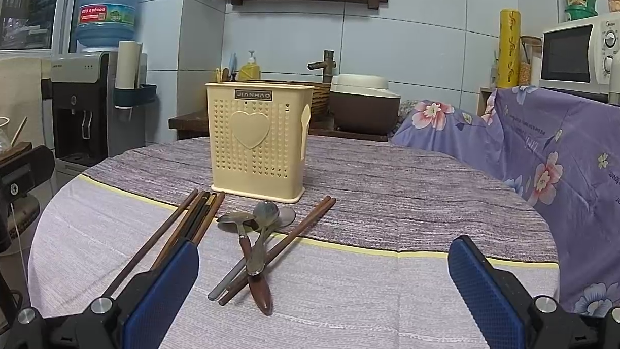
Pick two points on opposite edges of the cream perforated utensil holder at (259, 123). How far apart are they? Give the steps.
Physical size: about 13.7 cm
Edge pixels: (209, 136), (306, 145)
Size in the image = sqrt((306 - 209)^2 + (145 - 136)^2) = 97 px
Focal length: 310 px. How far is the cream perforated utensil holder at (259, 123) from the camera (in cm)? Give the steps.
Depth = focal length * physical size / size in the image = 310 * 13.7 / 97 = 43.8 cm
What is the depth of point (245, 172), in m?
0.423
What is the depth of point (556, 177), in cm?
65.0
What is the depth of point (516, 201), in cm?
44.7
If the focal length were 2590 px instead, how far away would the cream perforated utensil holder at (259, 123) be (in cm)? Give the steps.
Depth = focal length * physical size / size in the image = 2590 * 13.7 / 97 = 365.8 cm
